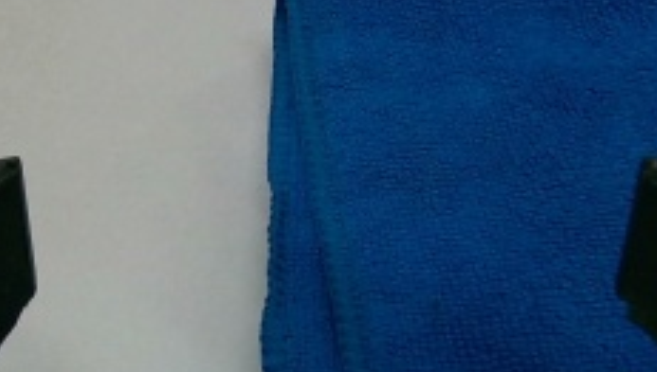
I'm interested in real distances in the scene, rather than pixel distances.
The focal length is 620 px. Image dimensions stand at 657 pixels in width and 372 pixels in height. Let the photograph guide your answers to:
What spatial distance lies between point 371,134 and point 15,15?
0.15 meters

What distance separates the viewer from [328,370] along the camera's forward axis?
0.14m

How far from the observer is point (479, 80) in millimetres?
175

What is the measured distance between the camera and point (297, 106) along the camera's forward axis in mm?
174

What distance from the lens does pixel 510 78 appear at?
0.574 ft

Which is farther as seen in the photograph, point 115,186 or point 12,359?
point 115,186

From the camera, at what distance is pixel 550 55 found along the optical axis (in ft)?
0.58

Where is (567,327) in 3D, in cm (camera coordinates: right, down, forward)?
(4.9, 2.9, 13.7)

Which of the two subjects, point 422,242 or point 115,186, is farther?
point 115,186

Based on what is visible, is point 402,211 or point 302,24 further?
point 302,24

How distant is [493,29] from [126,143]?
11.5 cm

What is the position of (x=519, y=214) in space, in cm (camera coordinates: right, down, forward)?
(4.5, 0.6, 15.4)

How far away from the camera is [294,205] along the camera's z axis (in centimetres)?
16.0

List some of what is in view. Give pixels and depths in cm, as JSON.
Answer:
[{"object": "cloth", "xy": [550, 180], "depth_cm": 15.8}]

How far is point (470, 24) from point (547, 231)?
0.222 feet

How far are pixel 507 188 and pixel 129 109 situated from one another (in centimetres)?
11.5

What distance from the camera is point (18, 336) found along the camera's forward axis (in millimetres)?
153

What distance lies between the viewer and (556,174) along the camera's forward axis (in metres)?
0.16
